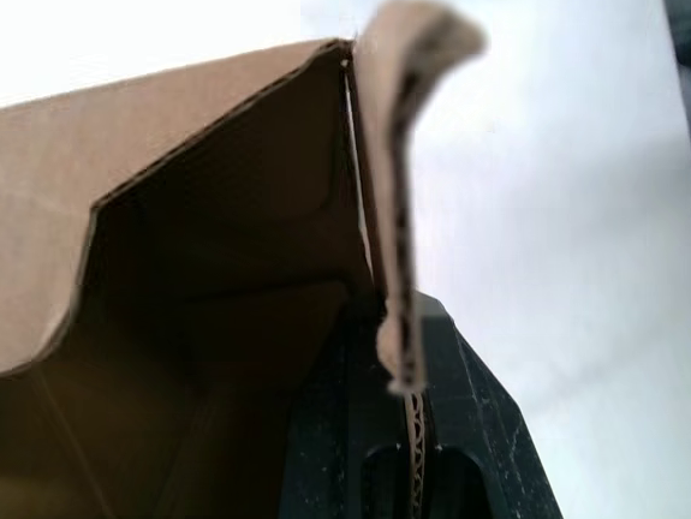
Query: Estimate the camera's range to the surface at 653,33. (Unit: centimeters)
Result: 25.3 centimeters.
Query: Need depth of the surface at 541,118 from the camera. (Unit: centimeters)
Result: 23.8 centimeters.
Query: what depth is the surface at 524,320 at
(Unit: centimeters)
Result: 22.2 centimeters.
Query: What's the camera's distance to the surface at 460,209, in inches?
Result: 8.9 inches.
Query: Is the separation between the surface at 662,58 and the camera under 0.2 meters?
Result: No.
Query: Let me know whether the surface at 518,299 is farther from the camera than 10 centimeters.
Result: Yes.
